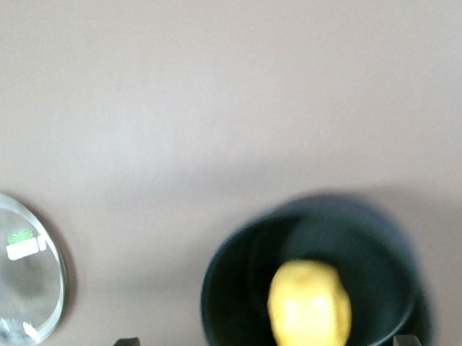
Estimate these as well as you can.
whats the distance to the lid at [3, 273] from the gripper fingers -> Approximately 42.4 centimeters.
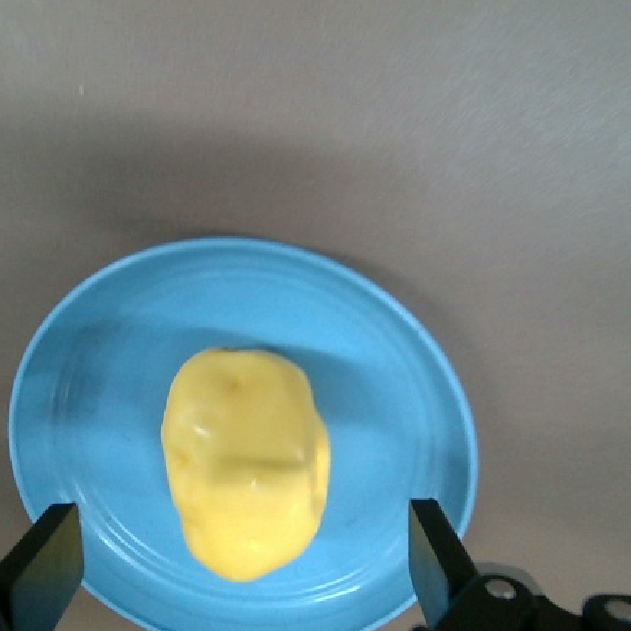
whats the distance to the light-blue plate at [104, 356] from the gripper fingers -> Approximately 11.1 centimeters.
